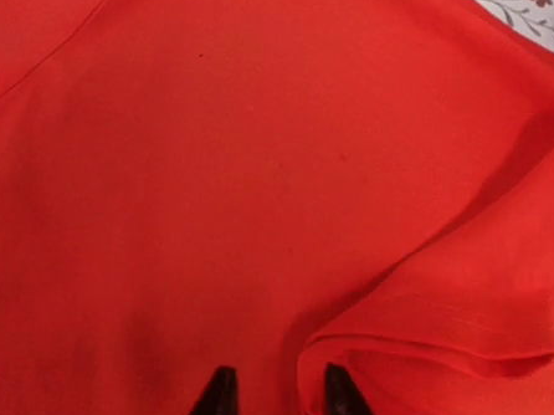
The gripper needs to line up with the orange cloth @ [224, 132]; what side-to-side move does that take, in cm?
Close to 2.1 centimeters to the left.
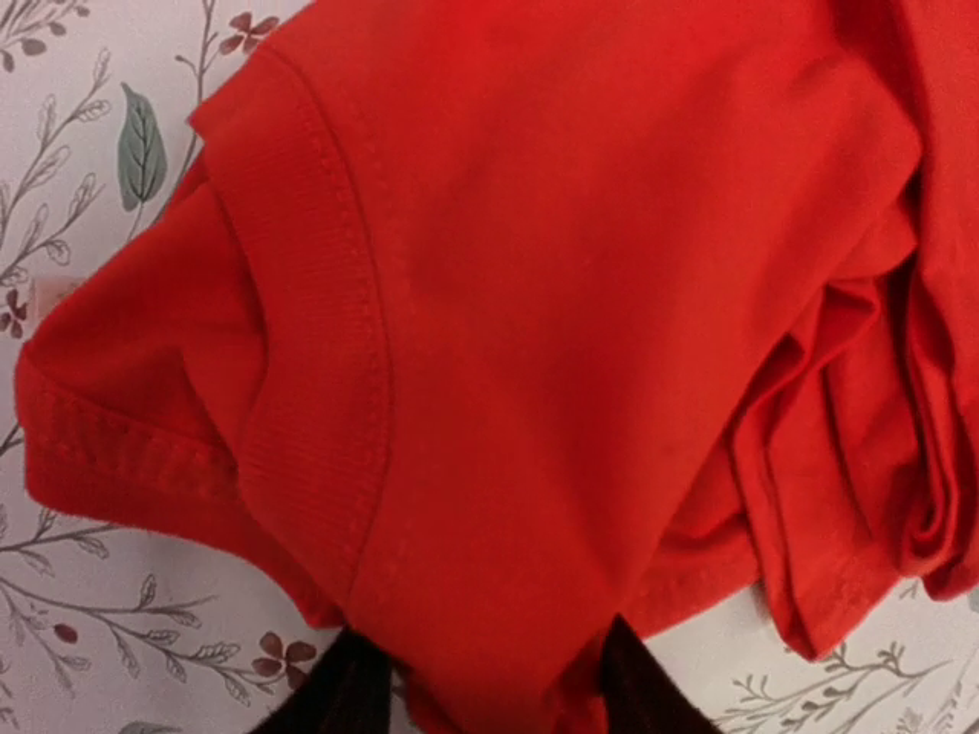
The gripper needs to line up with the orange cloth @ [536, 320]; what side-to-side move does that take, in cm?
Close to 0.7 centimeters to the right.
